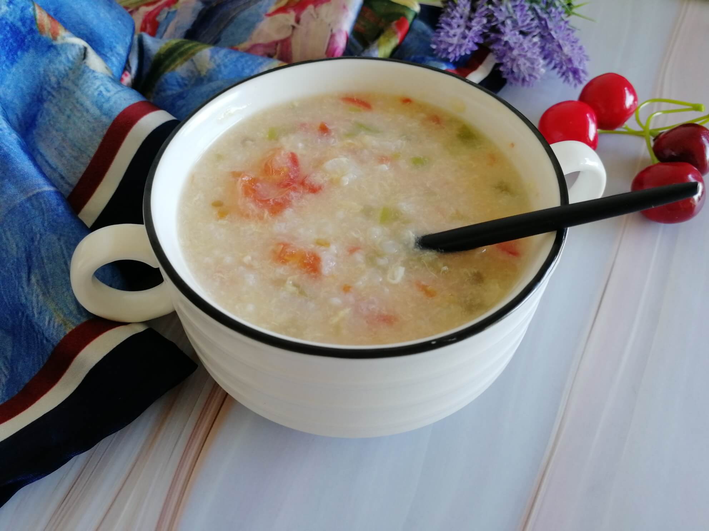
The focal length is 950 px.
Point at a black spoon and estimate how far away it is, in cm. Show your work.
Location: (554, 219)
Edge pixels: (420, 246), (699, 187)
Size in the image = √((699 - 420)² + (246 - 187)²) = 285 px
Actual size ≈ 7.9 cm
Distance = focal length · actual size / size in the image = 950 · 7.9 / 285 = 26.3 cm
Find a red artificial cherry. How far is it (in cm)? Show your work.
Location: (670, 177)
Edge pixels: (647, 166), (695, 215)
Size in the image = √((695 - 647)² + (215 - 166)²) = 69 px
Actual size ≈ 2.6 cm
Distance = focal length · actual size / size in the image = 950 · 2.6 / 69 = 35.8 cm
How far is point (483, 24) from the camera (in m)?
0.407
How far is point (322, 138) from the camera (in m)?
0.340
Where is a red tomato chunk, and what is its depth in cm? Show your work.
Location: (298, 258)
Edge pixels: (274, 248), (320, 267)
Size in the image = √((320 - 274)² + (267 - 248)²) = 50 px
Actual size ≈ 1.5 cm
Distance = focal length · actual size / size in the image = 950 · 1.5 / 50 = 28.5 cm
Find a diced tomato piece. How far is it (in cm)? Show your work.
Location: (259, 198)
Edge pixels: (239, 182), (285, 209)
Size in the image = √((285 - 239)² + (209 - 182)²) = 53 px
Actual size ≈ 1.8 cm
Distance = focal length · actual size / size in the image = 950 · 1.8 / 53 = 32.3 cm
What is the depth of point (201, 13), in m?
0.432
